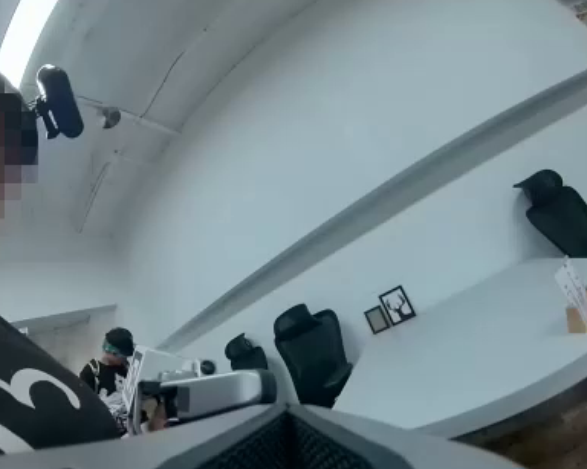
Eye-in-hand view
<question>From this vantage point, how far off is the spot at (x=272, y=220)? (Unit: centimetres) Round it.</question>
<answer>Somewhere near 150 cm.</answer>
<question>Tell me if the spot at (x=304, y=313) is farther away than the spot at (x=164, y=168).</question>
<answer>no</answer>
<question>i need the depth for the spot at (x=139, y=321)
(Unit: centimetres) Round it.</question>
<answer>The camera is 227 cm from the spot at (x=139, y=321).</answer>
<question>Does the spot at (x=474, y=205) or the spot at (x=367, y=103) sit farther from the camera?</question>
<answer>I'd go with the spot at (x=367, y=103).</answer>
